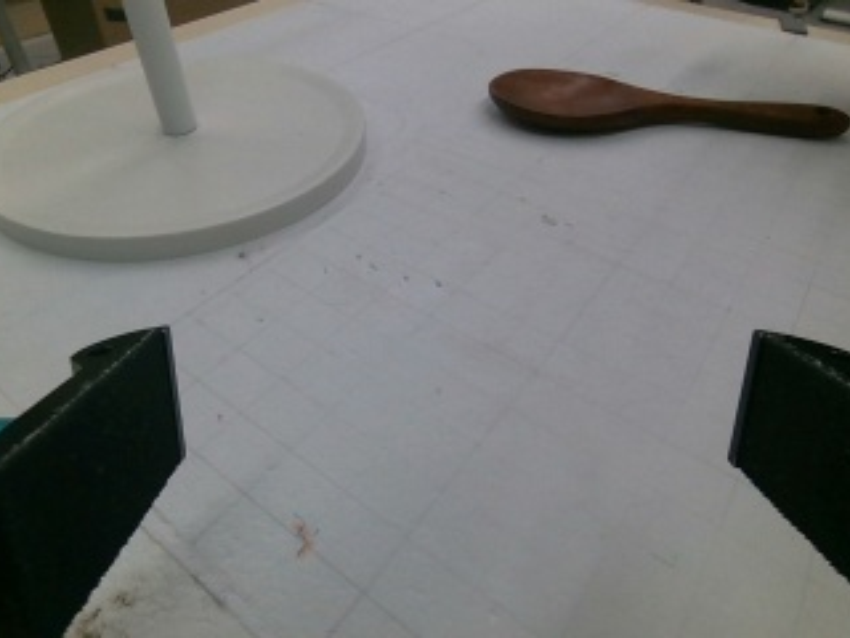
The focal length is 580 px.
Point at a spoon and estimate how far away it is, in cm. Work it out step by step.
Location: (657, 107)
Endpoints: (488, 92), (836, 136)
Span in pixels = √((836 − 488)² + (136 − 92)²) = 351 px
Actual span ≈ 21.2 cm
Distance from the camera = focal length × actual span ÷ span in pixels = 580 × 21.2 ÷ 351 = 35.0 cm
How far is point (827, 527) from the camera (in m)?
0.08
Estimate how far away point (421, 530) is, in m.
0.17
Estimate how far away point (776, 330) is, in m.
0.23
